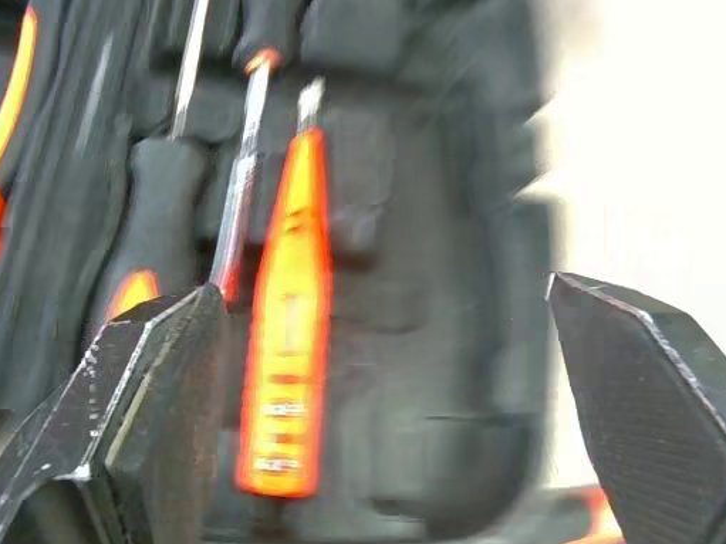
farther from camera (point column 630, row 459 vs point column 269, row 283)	point column 269, row 283
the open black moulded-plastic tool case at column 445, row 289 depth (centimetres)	17.7
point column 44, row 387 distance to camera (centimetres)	13.4
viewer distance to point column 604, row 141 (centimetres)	21.6
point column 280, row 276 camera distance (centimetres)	16.0
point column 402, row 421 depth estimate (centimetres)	16.0
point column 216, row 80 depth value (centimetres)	17.7
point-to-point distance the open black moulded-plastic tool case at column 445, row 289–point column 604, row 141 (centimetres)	9.3
